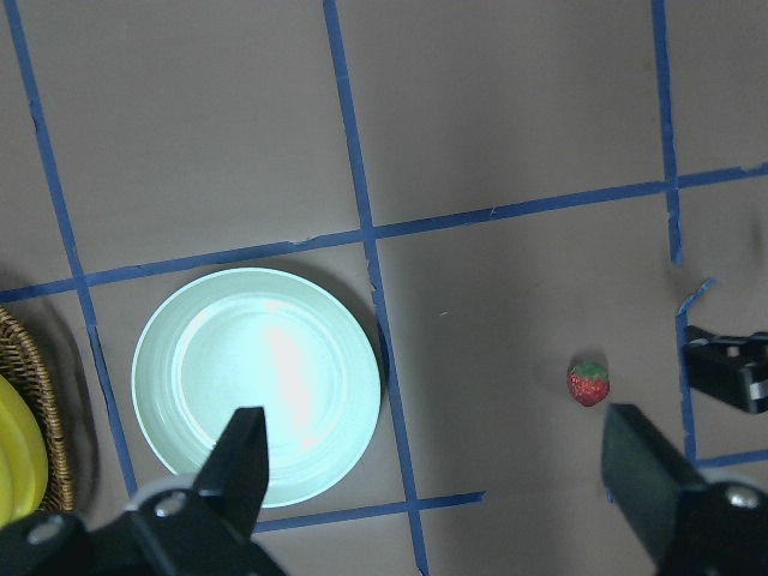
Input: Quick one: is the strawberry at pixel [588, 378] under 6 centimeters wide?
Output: Yes.
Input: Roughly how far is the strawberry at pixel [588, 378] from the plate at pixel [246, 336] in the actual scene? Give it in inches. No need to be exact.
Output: Around 11 inches.
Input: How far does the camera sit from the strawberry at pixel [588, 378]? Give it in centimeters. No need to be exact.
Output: 44 centimeters, roughly.
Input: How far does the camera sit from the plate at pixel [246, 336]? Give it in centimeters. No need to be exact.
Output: I'd estimate 46 centimeters.
